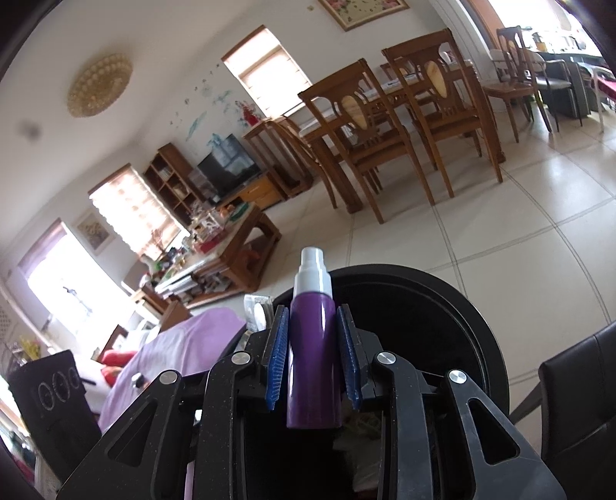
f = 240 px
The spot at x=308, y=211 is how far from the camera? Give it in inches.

97.6 in

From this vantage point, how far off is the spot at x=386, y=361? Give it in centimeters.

7.3 cm

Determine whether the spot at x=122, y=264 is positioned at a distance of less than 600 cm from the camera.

yes

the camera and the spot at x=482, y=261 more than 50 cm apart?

yes

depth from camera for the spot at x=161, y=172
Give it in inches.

135.6 in

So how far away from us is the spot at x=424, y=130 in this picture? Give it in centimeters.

114.0 cm

